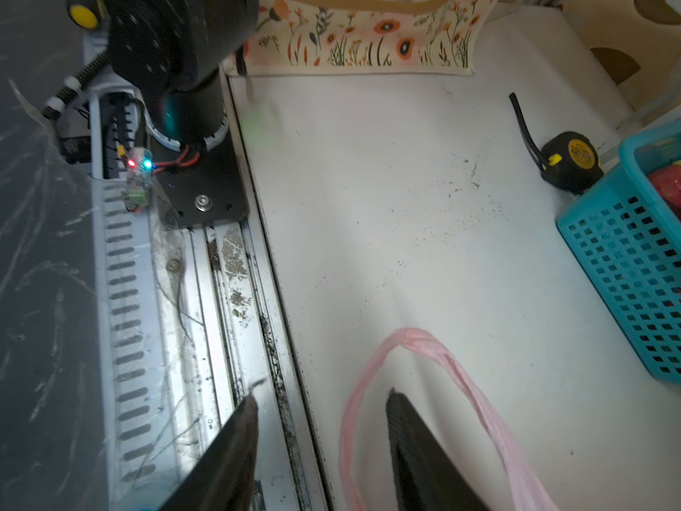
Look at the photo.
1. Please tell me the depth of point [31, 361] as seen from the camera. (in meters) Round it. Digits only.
0.18
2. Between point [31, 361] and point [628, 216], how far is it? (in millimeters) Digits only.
513
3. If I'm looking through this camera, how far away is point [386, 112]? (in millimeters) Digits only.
361
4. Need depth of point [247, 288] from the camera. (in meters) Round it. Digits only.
0.24
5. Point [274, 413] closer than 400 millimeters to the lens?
Yes.
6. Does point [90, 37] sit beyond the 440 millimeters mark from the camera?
No.
